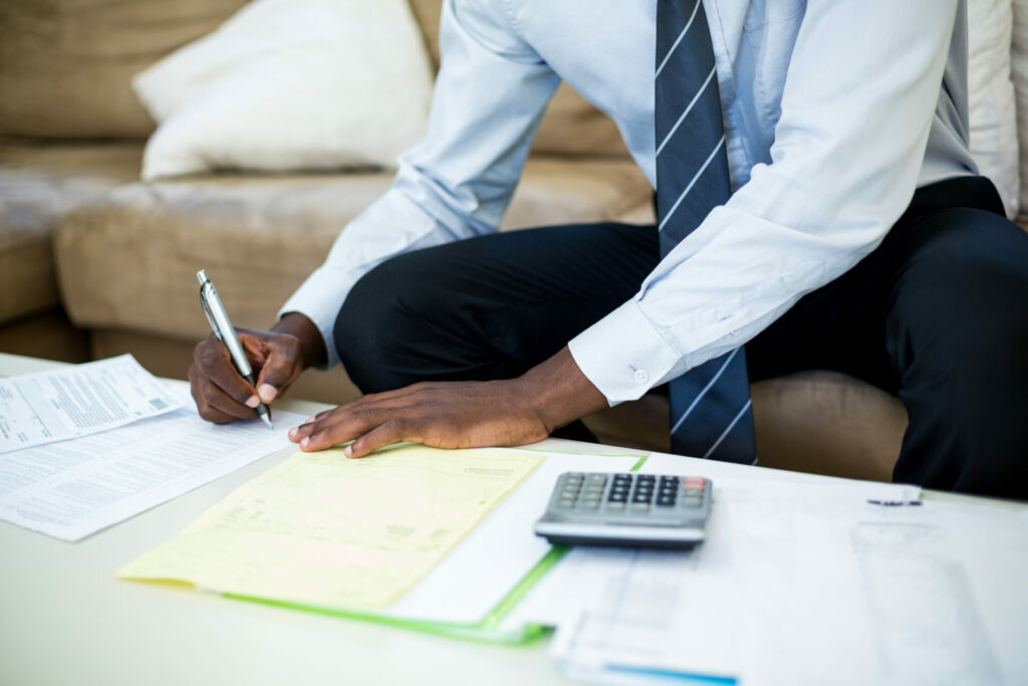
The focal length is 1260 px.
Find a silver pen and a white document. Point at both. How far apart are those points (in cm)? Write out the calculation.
Silver pen: at (227, 335), depth ≈ 110.5 cm
White document: at (497, 549), depth ≈ 83.3 cm
Gap in the image plane ≈ 28.0 cm
Depth gap = 110.5 - 83.3 = 27.2 cm
Total distance = √(gap in the image plane² + depth gap²) = √(28.0² + 27.2²) = 39.0 cm
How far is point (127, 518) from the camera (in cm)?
93.1
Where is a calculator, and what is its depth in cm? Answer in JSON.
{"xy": [626, 509], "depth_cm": 82.3}
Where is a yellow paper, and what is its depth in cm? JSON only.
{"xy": [337, 525], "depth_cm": 87.8}
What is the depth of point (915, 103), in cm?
96.1
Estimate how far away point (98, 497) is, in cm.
96.6
